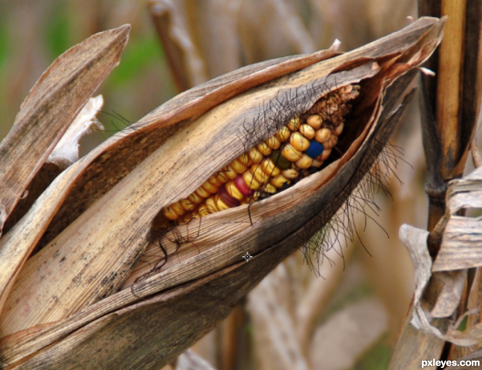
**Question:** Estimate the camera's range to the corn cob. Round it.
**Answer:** Approx. 31 cm

